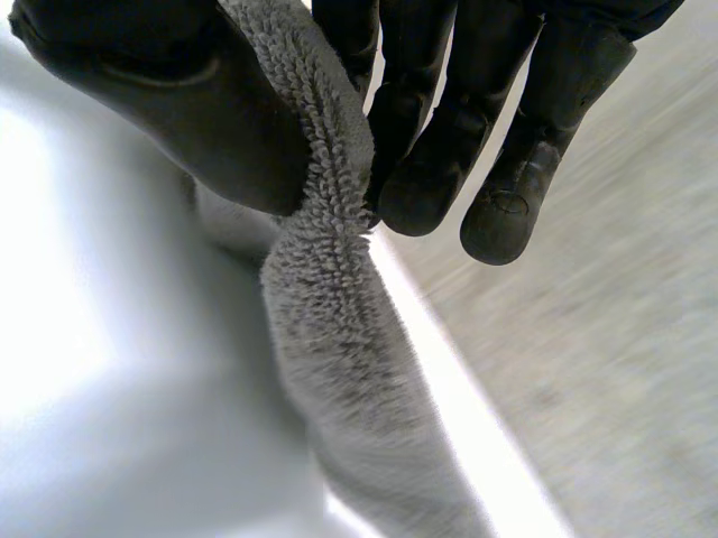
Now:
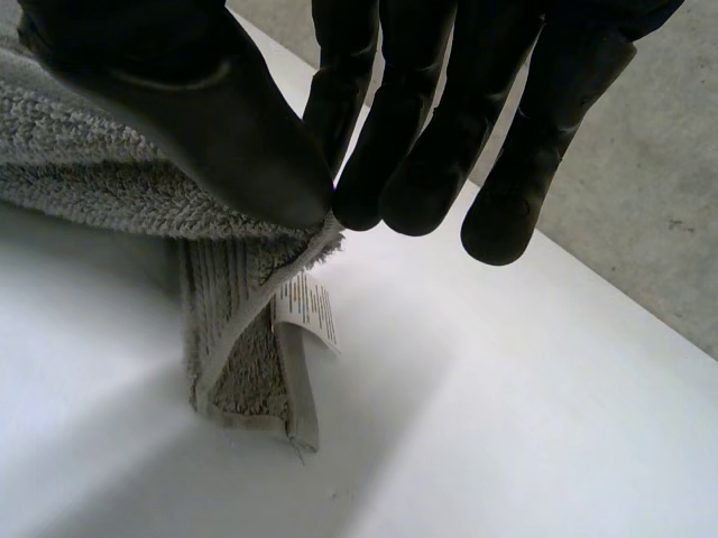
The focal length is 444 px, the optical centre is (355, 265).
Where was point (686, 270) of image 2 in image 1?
out of view
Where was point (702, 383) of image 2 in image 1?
out of view
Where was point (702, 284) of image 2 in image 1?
out of view
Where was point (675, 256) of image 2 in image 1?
out of view
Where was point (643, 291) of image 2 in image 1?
out of view
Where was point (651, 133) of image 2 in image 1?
[687, 441]
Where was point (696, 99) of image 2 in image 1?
out of view
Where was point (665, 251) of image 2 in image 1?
out of view
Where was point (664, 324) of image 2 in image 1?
out of view
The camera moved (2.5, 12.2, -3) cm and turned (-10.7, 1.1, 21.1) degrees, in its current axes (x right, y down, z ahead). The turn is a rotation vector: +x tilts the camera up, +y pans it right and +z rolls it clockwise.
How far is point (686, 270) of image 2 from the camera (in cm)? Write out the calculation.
In image 1: out of view, so can't triangulate
Depth by eye ≈ 55.5 cm
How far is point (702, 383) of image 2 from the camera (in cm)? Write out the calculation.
In image 1: out of view, so can't triangulate
Depth by eye ≈ 49.6 cm
